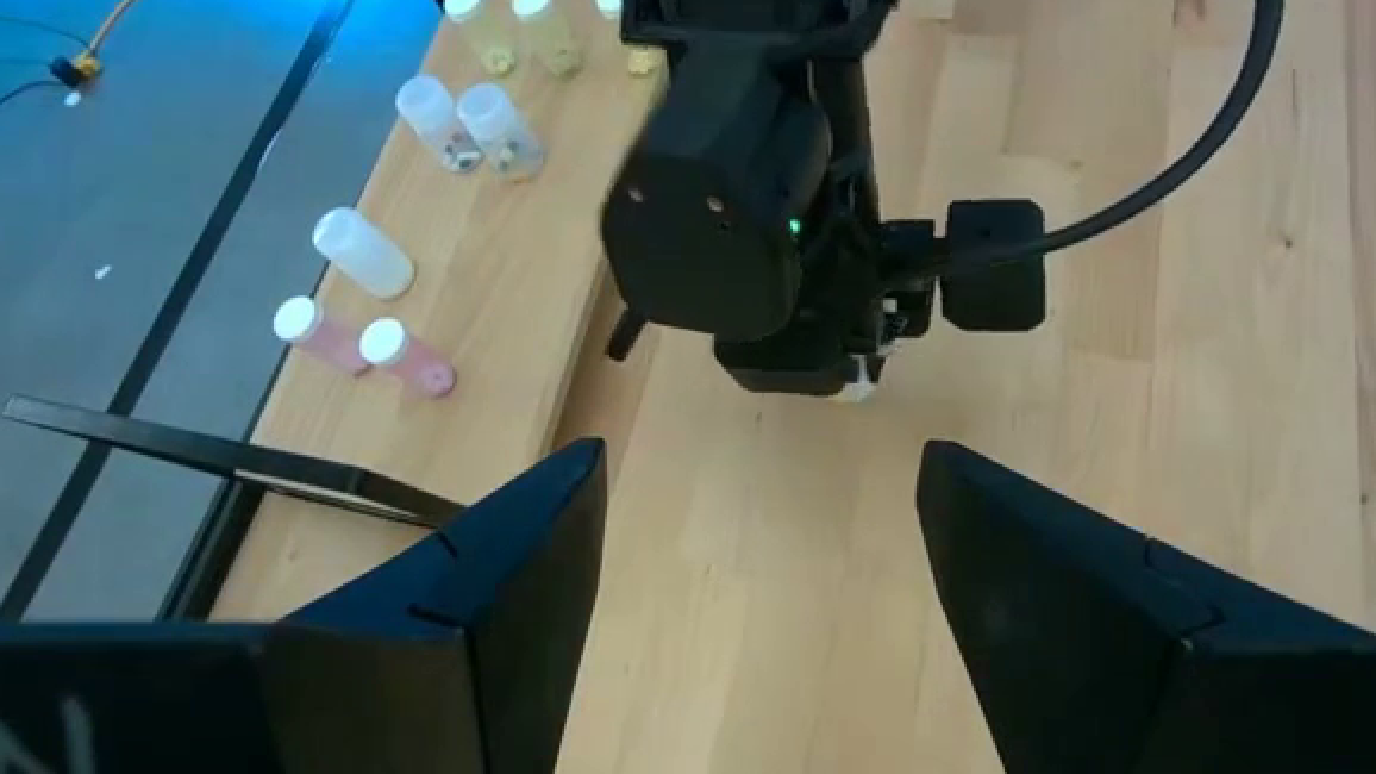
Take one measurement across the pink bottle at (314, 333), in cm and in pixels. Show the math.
Actual size: about 6.1 cm
Edges: (282, 308), (360, 370)
Size in pixels = sqrt((360 - 282)^2 + (370 - 308)^2) = 100 px
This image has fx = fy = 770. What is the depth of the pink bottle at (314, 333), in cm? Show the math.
Distance from the camera = focal length * actual size / size in pixels = 770 * 6.1 / 100 = 47.0 cm
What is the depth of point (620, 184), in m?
0.22
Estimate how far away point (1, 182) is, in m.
2.22
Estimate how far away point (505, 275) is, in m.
0.49
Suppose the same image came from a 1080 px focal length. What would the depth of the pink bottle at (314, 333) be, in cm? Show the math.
Distance from the camera = focal length * actual size / size in pixels = 1080 * 6.1 / 100 = 65.9 cm
